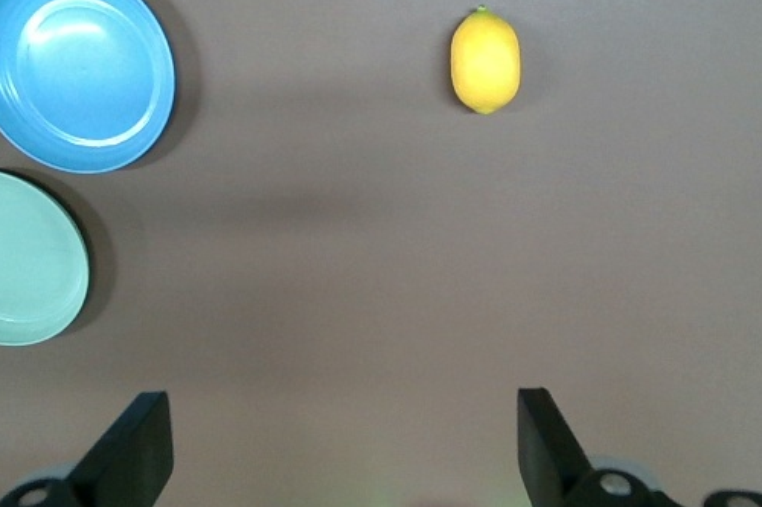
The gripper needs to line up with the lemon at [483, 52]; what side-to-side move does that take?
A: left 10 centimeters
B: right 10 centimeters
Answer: B
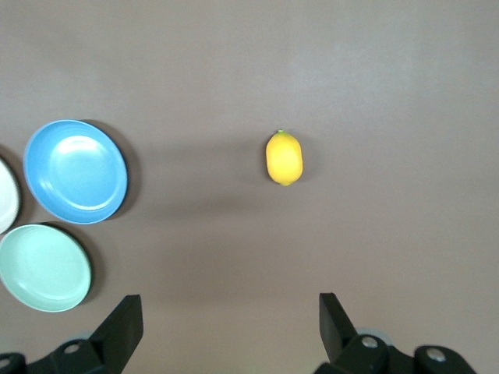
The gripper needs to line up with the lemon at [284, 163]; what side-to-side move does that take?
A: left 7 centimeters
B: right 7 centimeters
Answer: B
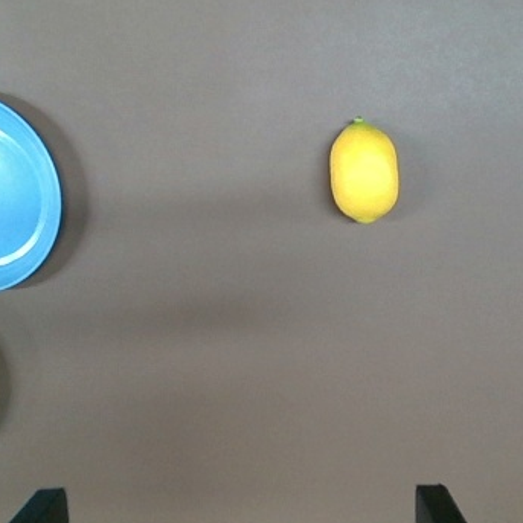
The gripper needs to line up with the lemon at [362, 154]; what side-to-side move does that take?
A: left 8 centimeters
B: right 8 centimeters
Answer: B
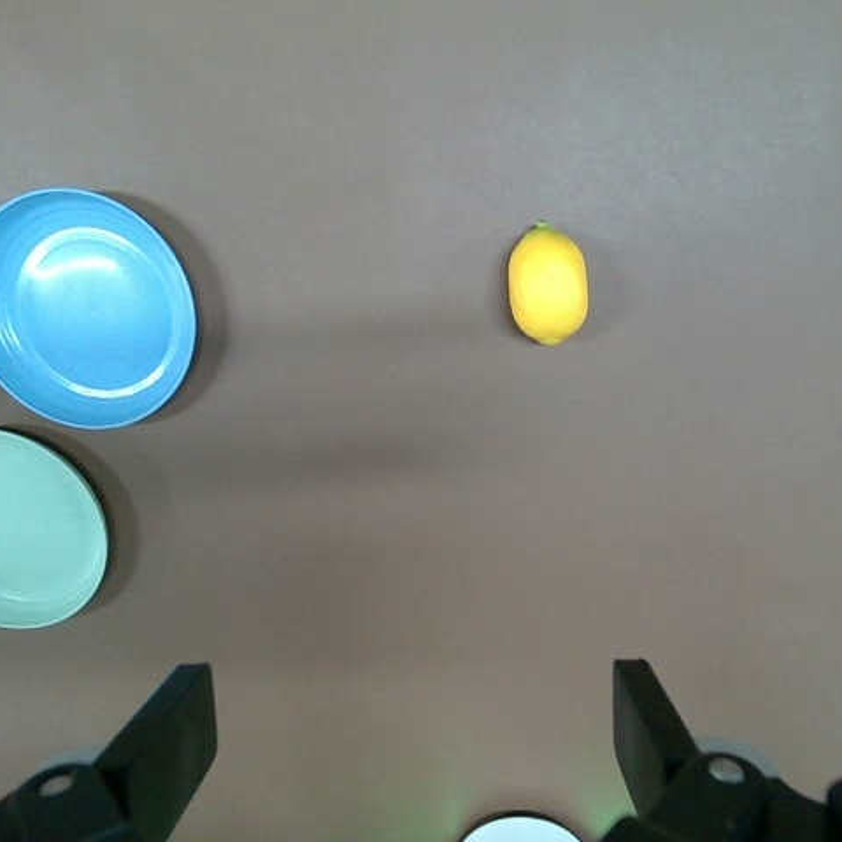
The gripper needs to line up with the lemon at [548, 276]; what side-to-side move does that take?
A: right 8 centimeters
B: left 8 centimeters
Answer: A
